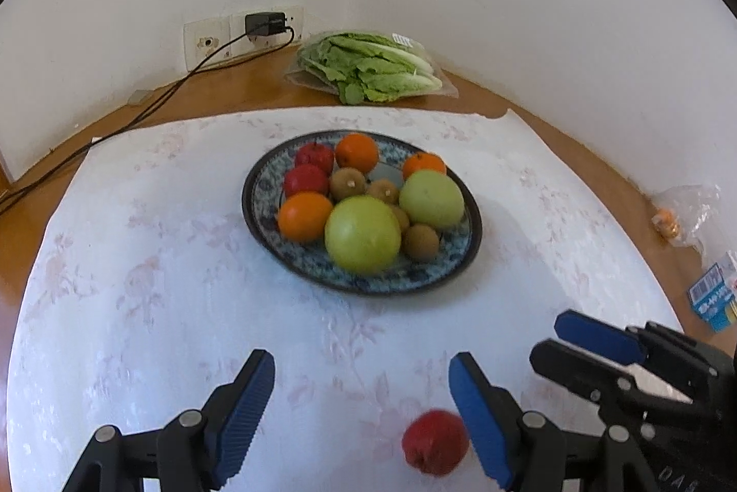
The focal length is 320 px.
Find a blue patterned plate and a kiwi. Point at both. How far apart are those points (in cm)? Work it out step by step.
Blue patterned plate: at (263, 197), depth ≈ 21.3 cm
Kiwi: at (348, 181), depth ≈ 21.2 cm
Offset across the image ≈ 6.1 cm
Depth offset = 21.3 − 21.2 = 0.1 cm
Distance = √(offset across the image² + depth offset²) = √(6.1² + 0.1²) = 6.1 cm
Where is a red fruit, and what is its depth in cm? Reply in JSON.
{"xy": [434, 443], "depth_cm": 12.0}
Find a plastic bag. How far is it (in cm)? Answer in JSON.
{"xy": [360, 68], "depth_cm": 34.1}
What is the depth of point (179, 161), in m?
0.244
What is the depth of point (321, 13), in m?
0.513
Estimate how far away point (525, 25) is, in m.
0.396
